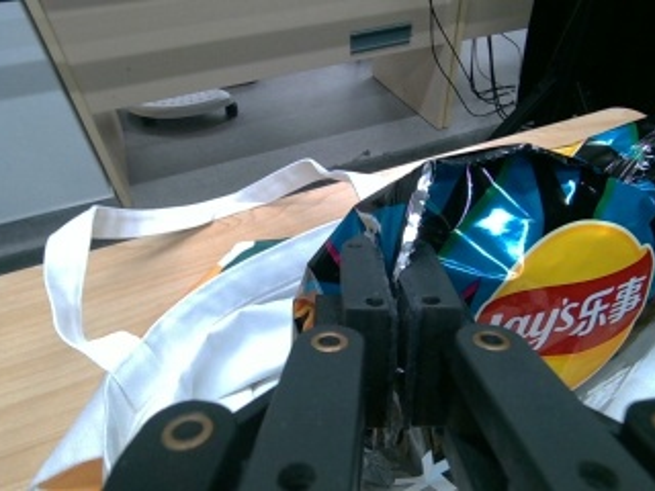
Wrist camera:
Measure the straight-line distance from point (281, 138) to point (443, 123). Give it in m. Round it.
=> 0.63 meters
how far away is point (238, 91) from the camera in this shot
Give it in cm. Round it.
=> 208 centimeters
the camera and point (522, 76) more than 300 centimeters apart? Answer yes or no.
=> no
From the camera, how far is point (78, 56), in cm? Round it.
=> 116 centimeters
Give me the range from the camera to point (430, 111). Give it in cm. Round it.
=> 176 centimeters
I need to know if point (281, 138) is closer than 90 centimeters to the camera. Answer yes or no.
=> no
